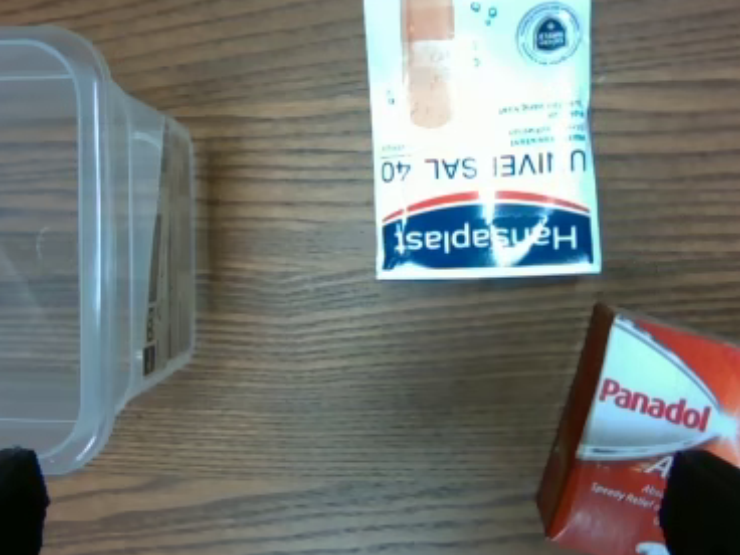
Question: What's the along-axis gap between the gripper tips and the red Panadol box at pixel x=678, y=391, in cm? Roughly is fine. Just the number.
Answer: 12

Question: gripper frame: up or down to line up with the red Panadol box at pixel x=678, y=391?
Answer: down

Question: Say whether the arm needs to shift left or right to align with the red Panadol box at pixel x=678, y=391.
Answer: right

